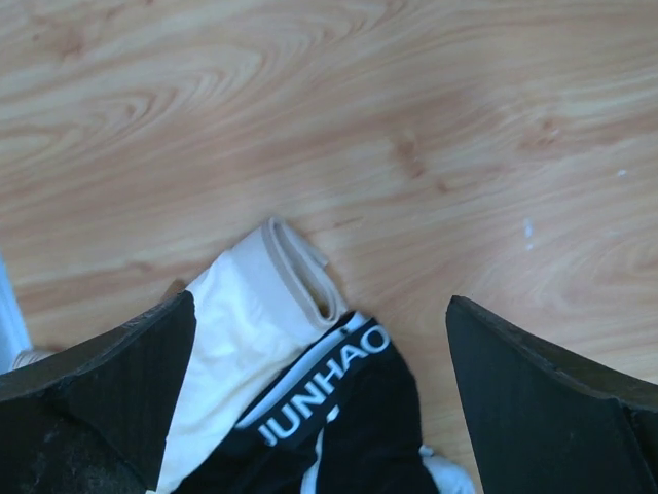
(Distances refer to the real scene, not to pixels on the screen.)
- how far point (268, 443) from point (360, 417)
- Approximately 65 mm.
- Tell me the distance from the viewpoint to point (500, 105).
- Approximately 296 mm.
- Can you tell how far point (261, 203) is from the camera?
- Approximately 319 mm.
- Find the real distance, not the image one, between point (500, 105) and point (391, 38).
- Approximately 85 mm.
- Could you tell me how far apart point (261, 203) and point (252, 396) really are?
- Approximately 136 mm.
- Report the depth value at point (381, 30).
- Approximately 297 mm.
